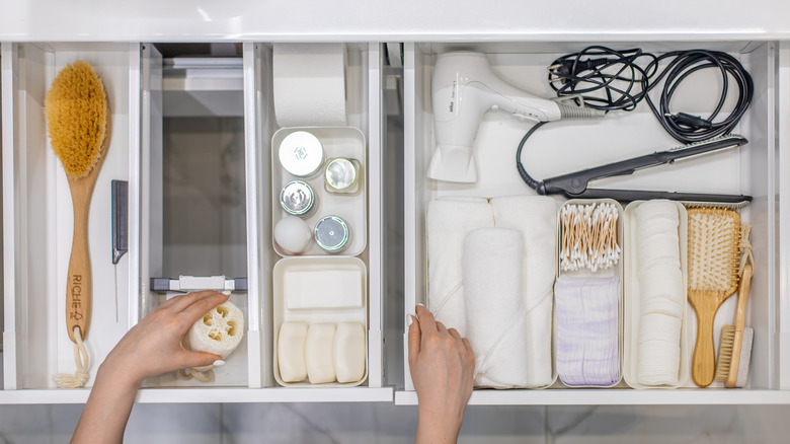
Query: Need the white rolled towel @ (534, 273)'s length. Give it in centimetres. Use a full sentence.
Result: Along its longest axis, the white rolled towel @ (534, 273) measures 23 centimetres.
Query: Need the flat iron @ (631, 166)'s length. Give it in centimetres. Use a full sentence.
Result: Along its longest axis, the flat iron @ (631, 166) measures 29 centimetres.
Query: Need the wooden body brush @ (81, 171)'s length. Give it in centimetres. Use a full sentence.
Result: Along its longest axis, the wooden body brush @ (81, 171) measures 41 centimetres.
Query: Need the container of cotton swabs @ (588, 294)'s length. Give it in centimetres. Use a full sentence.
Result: Along its longest axis, the container of cotton swabs @ (588, 294) measures 23 centimetres.
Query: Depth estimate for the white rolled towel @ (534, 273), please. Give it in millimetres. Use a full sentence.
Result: The z-distance from the camera to the white rolled towel @ (534, 273) is 811 millimetres.
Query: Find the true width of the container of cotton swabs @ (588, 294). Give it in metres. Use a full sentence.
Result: The real width of the container of cotton swabs @ (588, 294) is roughly 0.08 metres.
